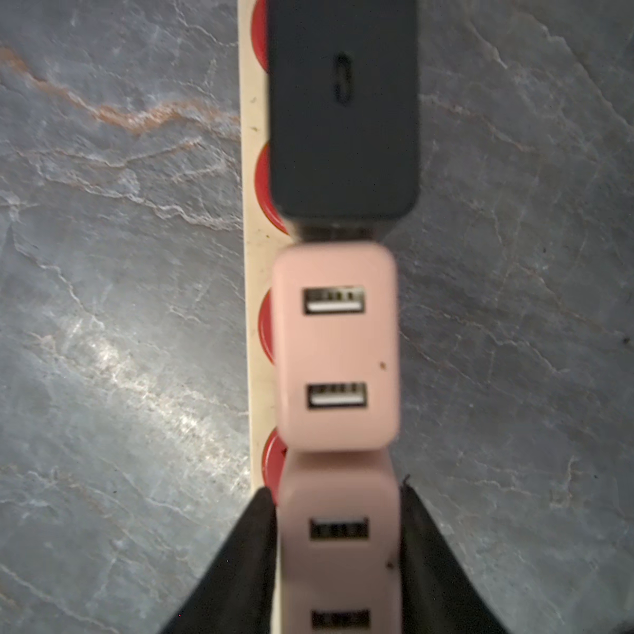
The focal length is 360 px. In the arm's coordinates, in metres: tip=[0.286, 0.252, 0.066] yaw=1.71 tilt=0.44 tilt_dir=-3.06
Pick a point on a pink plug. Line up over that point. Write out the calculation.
Pink plug: pixel (338, 555)
Spot straight below the gripper: (332, 512)
Offset right in the image ≈ 0.000 m
Offset up in the image ≈ 0.003 m
Image right, in the arm's axes = (cos(yaw), sin(yaw)) = (cos(1.71), sin(1.71)) = (-0.139, 0.990)
Image up, in the arm's axes = (-sin(yaw), cos(yaw)) = (-0.990, -0.139)
Move = offset right × image right + offset up × image up = 0.000 × (-0.139, 0.990) + 0.003 × (-0.990, -0.139) = (-0.003, 0.000) m
Goal = tip + move = (0.286, 0.252) + (-0.003, 0.000) = (0.283, 0.252) m
Distance to move = √((-0.003)² + 0.000²) = 0.003 m
Lined up already (within 0.02 m)? 0.003 < 0.02, so yes
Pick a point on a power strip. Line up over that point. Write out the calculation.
Power strip: pixel (257, 259)
Spot straight below the gripper: (332, 512)
Offset right in the image ≈ -0.027 m
Offset up in the image ≈ 0.066 m
Image right, in the arm's axes = (cos(yaw), sin(yaw)) = (cos(1.71), sin(1.71)) = (-0.139, 0.990)
Image up, in the arm's axes = (-sin(yaw), cos(yaw)) = (-0.990, -0.139)
Move = offset right × image right + offset up × image up = -0.027 × (-0.139, 0.990) + 0.066 × (-0.990, -0.139) = (-0.062, -0.036) m
Goal = tip + move = (0.286, 0.252) + (-0.062, -0.036) = (0.224, 0.216) m
Distance to move = √((-0.062)² + (-0.036)²) = 0.072 m
Lined up already (within 0.02 m)? 0.072 ≥ 0.02, so no
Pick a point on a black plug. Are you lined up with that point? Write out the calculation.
Black plug: pixel (343, 104)
Spot straight below the gripper: (332, 512)
Offset right in the image ≈ 0.001 m
Offset up in the image ≈ 0.088 m
Image right, in the arm's axes = (cos(yaw), sin(yaw)) = (cos(1.71), sin(1.71)) = (-0.139, 0.990)
Image up, in the arm's axes = (-sin(yaw), cos(yaw)) = (-0.990, -0.139)
Move = offset right × image right + offset up × image up = 0.001 × (-0.139, 0.990) + 0.088 × (-0.990, -0.139) = (-0.087, -0.011) m
Goal = tip + move = (0.286, 0.252) + (-0.087, -0.011) = (0.199, 0.241) m
Distance to move = √((-0.087)² + (-0.011)²) = 0.088 m
Lined up (within 0.02 m)? 0.088 ≥ 0.02, so no
